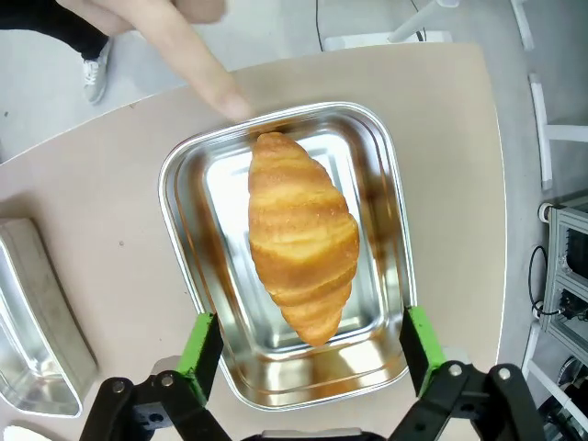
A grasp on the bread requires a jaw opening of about 63 mm.
